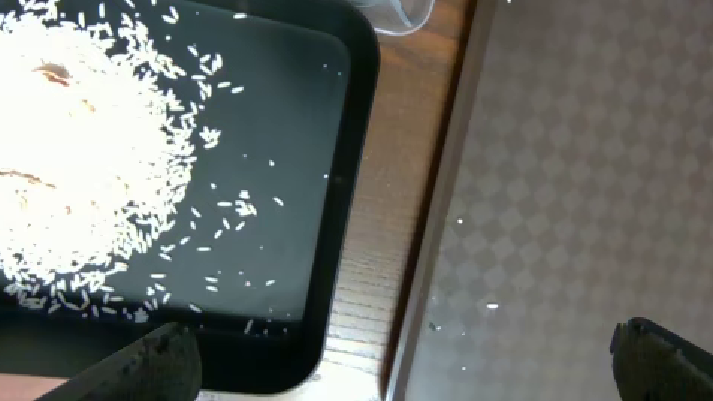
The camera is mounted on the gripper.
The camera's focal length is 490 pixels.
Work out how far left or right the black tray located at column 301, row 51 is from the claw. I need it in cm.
Left: 5.2 centimetres
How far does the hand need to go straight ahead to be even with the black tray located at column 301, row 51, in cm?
18.0 centimetres
